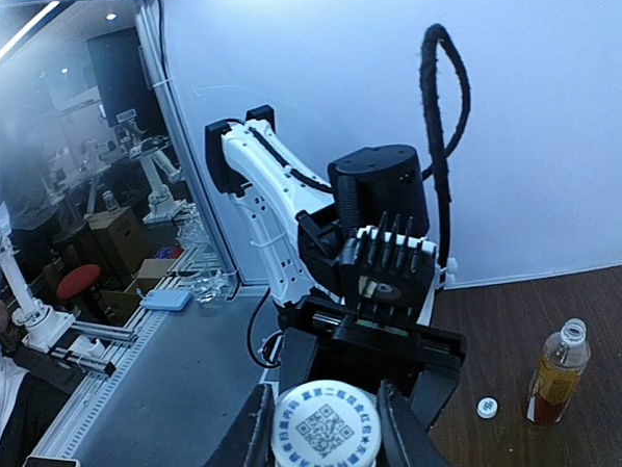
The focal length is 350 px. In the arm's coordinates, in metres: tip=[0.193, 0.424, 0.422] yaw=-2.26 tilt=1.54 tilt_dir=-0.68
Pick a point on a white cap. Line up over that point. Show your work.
White cap: at (327, 420)
Going straight down, the gripper lands at: (324, 404)
Offset right in the image ≈ 0.002 m
Offset up in the image ≈ -0.010 m
Image right, in the arm's axes = (cos(yaw), sin(yaw)) = (cos(-2.26), sin(-2.26)) = (-0.636, -0.772)
Image up, in the arm's axes = (-sin(yaw), cos(yaw)) = (0.772, -0.636)
Move = offset right * image right + offset up * image up = 0.002 * (-0.636, -0.772) + (-0.010) * (0.772, -0.636) = (-0.009, 0.005) m
Goal = tip + move = (0.193, 0.424) + (-0.009, 0.005) = (0.184, 0.429) m
Distance to move = sqrt((-0.009)^2 + 0.005^2) = 0.010 m
Already lined up (within 0.02 m)? 0.010 < 0.02, so yes
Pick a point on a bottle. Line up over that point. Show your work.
Bottle: at (565, 358)
Going straight down, the gripper lands at: (324, 404)
Offset right in the image ≈ 0.237 m
Offset up in the image ≈ 0.158 m
Image right, in the arm's axes = (cos(yaw), sin(yaw)) = (cos(-2.26), sin(-2.26)) = (-0.636, -0.772)
Image up, in the arm's axes = (-sin(yaw), cos(yaw)) = (0.772, -0.636)
Move = offset right * image right + offset up * image up = 0.237 * (-0.636, -0.772) + 0.158 * (0.772, -0.636) = (-0.029, -0.283) m
Goal = tip + move = (0.193, 0.424) + (-0.029, -0.283) = (0.164, 0.141) m
Distance to move = sqrt((-0.029)^2 + (-0.283)^2) = 0.284 m
Already lined up (within 0.02 m)? 0.284 >= 0.02, so no
